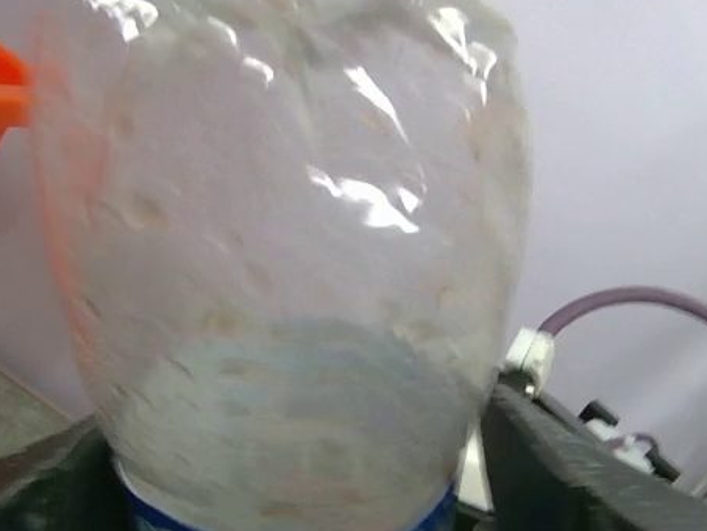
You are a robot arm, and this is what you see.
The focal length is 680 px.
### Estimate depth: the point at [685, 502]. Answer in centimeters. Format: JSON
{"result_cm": 8.0}

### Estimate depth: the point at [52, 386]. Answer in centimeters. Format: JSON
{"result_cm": 82.9}

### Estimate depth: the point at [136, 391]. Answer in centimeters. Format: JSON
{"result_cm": 8.6}

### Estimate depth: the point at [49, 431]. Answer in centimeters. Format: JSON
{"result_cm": 73.9}

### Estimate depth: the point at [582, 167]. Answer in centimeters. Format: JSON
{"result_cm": 74.1}

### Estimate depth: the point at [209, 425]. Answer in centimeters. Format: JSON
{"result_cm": 8.5}

